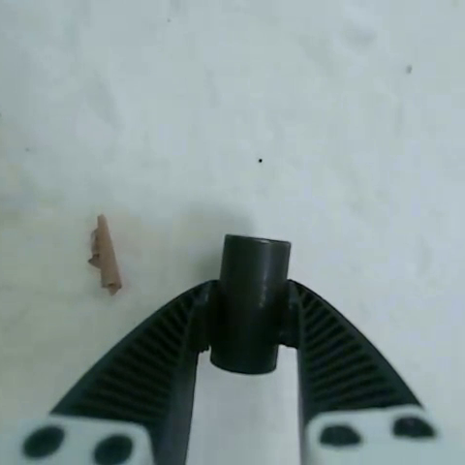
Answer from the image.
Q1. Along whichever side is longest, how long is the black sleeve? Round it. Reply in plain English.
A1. Somewhere around 4 cm.

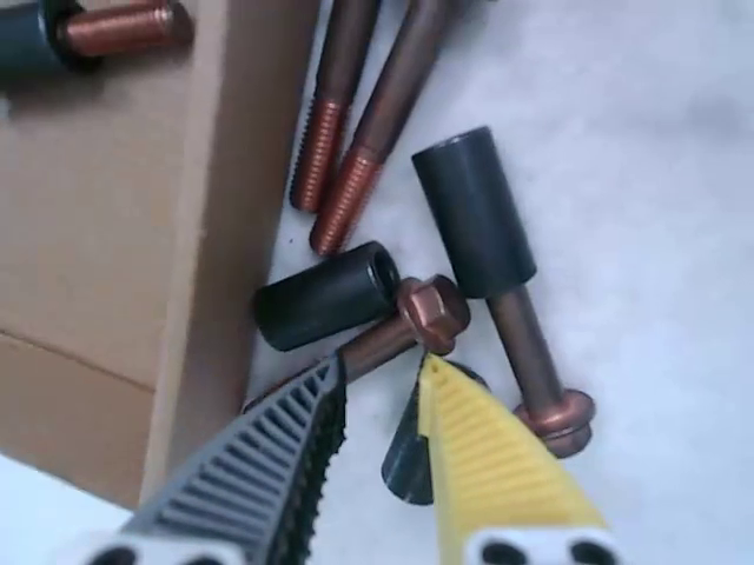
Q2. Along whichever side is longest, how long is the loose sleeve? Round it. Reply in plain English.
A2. Somewhere around 4 cm.

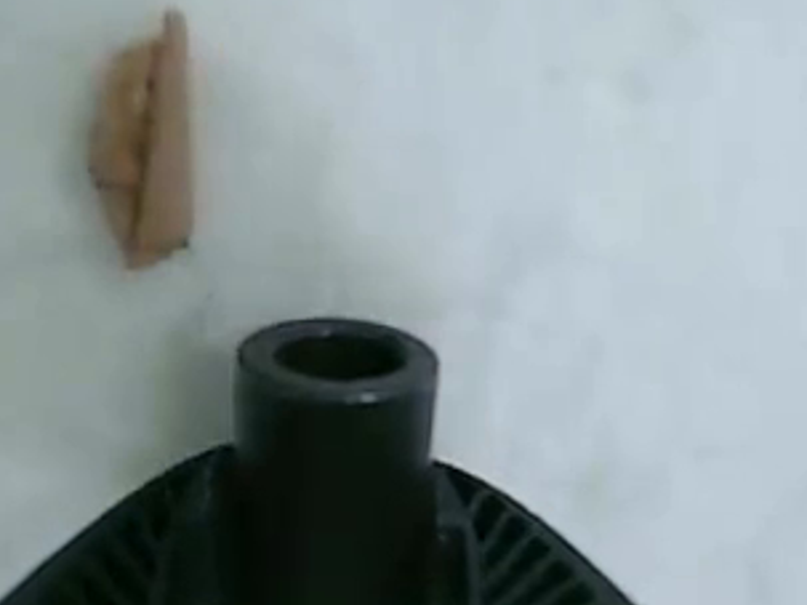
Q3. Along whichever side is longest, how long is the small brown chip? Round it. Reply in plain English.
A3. Somewhere around 2 cm.

